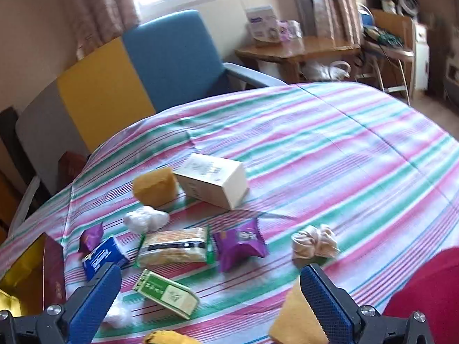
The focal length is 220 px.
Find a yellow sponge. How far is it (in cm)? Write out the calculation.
Location: (155, 188)
Edges: (134, 197), (176, 180)
Span in the image = √((176 - 134)² + (197 - 180)²) = 45 px
True span ≈ 7.1 cm
Depth = focal length · true span / span in the image = 220 · 7.1 / 45 = 34.7 cm
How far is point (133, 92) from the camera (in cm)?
83.0
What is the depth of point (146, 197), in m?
0.332
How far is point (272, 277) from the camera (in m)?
0.222
